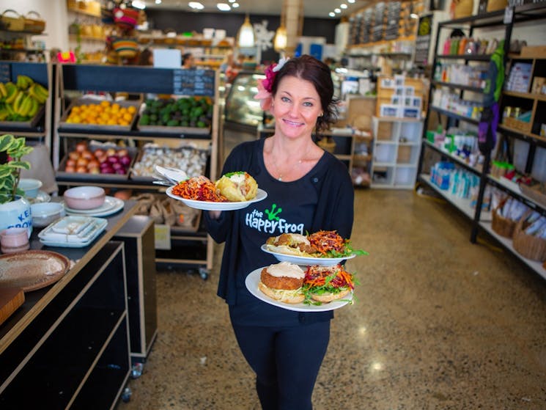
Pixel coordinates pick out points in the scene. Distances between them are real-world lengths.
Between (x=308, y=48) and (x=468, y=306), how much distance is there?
17560mm

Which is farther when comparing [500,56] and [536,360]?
[500,56]

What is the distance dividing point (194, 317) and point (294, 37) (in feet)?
21.5

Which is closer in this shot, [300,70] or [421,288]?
[300,70]

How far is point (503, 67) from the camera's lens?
15.7 ft

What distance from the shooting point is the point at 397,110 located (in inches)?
288

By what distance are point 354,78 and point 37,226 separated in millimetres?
7016

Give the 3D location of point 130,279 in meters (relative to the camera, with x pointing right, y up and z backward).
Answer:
(-0.83, -0.43, -2.73)

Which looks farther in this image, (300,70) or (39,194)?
(39,194)

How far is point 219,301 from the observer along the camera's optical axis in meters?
3.73

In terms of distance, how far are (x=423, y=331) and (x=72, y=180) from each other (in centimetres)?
304

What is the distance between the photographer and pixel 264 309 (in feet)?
6.05

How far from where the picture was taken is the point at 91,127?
3.85 meters

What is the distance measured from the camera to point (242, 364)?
9.78 ft

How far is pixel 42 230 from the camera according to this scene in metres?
1.96

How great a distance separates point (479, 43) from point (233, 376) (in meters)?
5.00

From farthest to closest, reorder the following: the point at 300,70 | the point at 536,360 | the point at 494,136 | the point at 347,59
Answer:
the point at 347,59
the point at 494,136
the point at 536,360
the point at 300,70

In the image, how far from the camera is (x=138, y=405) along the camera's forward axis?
8.48 ft

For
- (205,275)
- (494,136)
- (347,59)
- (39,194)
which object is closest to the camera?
(39,194)

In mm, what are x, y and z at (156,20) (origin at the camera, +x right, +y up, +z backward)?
(-4801, 7609, -19297)

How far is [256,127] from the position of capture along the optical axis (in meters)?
6.75

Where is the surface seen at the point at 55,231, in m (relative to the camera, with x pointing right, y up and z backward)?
(-0.88, -0.11, -1.90)

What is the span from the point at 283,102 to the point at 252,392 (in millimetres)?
1768
